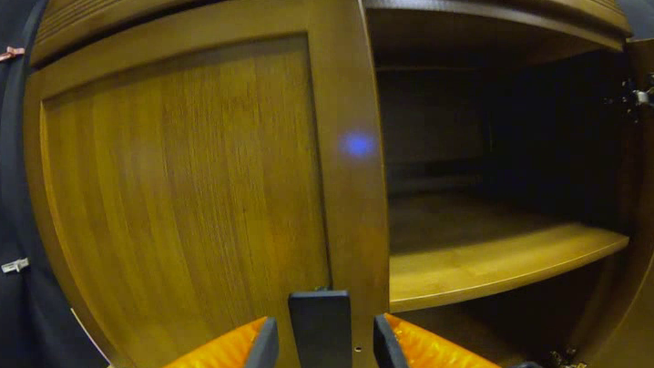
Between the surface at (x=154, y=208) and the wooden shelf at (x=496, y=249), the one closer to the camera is the surface at (x=154, y=208).
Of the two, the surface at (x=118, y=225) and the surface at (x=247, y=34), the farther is the surface at (x=118, y=225).
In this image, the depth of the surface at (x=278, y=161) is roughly sixteen centimetres.
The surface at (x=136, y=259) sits seventeen centimetres from the camera.
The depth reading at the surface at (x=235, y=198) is sixteen centimetres.
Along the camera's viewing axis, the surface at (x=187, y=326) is eighteen centimetres out.
